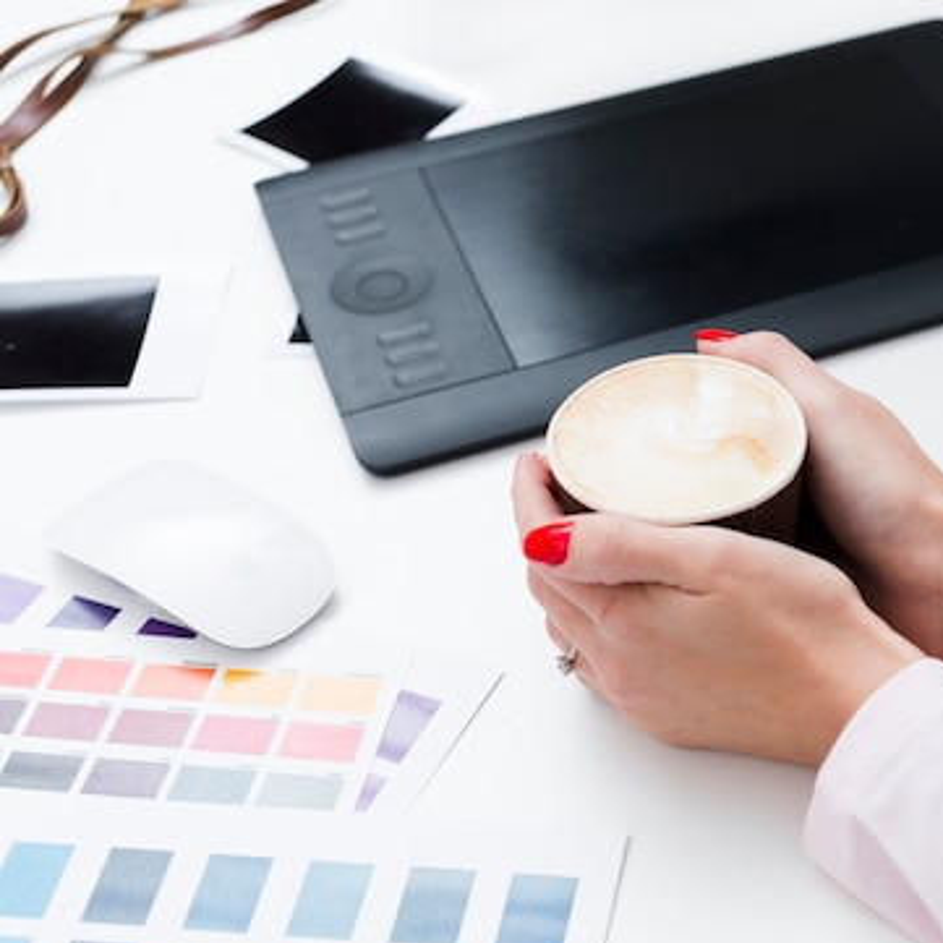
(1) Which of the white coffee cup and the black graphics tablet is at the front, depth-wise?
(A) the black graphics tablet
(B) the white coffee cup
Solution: B
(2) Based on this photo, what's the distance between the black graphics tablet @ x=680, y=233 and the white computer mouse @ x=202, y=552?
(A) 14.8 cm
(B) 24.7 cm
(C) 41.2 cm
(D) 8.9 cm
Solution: B
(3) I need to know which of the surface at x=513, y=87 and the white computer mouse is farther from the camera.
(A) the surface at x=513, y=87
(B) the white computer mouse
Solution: A
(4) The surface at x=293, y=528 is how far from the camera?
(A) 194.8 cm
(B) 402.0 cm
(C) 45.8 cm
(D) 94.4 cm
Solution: D
